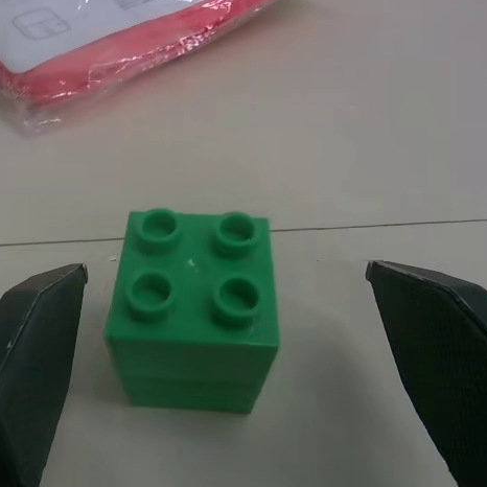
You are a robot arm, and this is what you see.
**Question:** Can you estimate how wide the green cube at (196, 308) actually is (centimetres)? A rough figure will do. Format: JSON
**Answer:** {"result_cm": 3}

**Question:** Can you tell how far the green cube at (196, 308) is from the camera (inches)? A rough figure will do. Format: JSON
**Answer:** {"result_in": 3}

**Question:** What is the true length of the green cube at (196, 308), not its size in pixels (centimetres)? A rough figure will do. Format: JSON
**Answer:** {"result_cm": 5}

